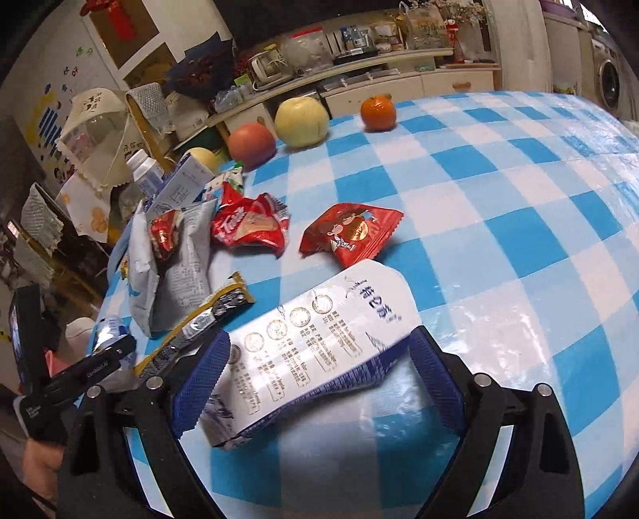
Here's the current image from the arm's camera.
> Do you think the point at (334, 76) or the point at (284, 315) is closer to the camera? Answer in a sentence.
For the point at (334, 76) versus the point at (284, 315), closer to the camera is the point at (284, 315).
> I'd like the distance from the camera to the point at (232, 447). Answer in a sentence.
The camera sees the point at (232, 447) at a depth of 9.6 cm.
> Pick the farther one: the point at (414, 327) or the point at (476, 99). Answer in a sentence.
When the point at (414, 327) and the point at (476, 99) are compared by camera distance, the farther is the point at (476, 99).
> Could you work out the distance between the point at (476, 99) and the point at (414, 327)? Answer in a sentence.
The segment joining the point at (476, 99) and the point at (414, 327) has a length of 43.7 cm.
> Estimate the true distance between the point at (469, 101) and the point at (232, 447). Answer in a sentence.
Between the point at (469, 101) and the point at (232, 447), the distance is 52.1 cm.
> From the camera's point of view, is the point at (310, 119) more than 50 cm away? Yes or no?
No.
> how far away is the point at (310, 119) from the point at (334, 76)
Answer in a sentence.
The distance of the point at (334, 76) from the point at (310, 119) is about 110.8 cm.
